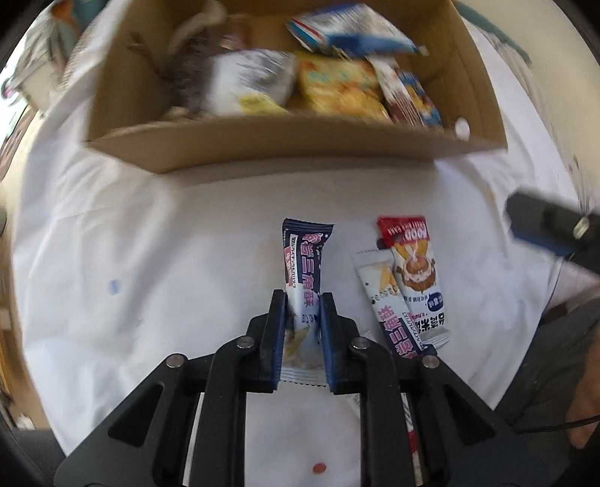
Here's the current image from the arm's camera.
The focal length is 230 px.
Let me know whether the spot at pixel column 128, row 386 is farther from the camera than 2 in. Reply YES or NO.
YES
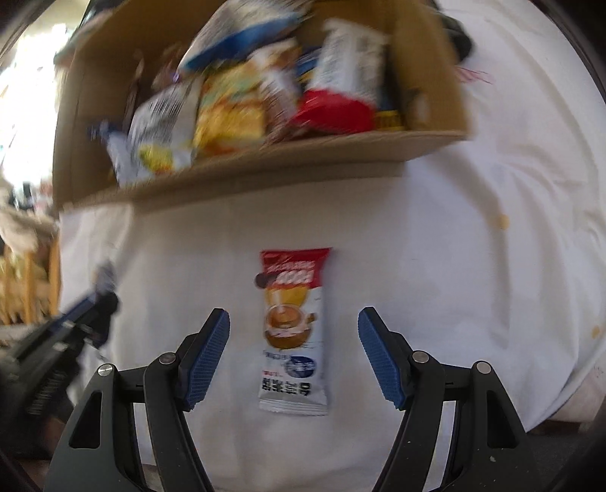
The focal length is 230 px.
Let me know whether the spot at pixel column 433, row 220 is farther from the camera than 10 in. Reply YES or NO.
NO
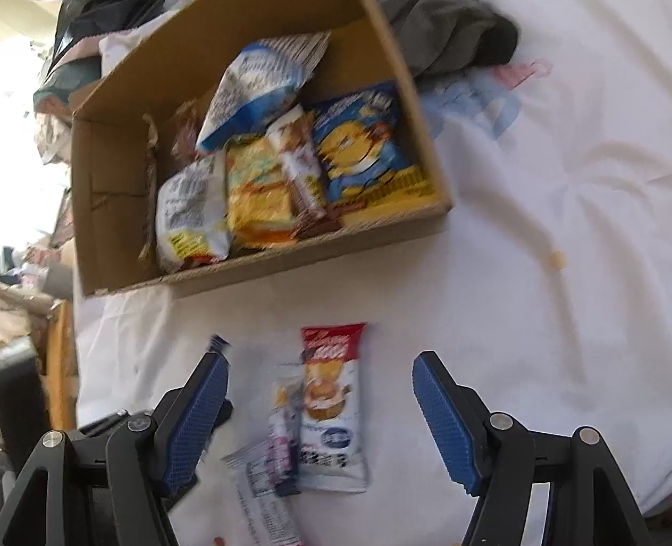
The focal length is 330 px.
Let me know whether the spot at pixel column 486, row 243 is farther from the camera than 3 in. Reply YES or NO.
YES
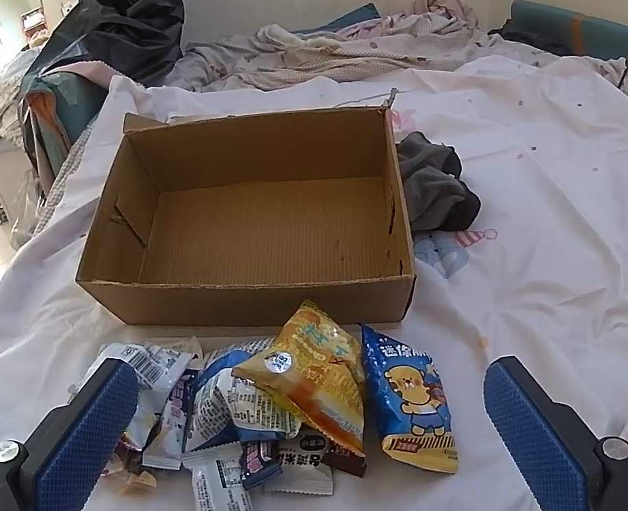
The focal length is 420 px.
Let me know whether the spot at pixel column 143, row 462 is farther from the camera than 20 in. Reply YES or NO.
NO
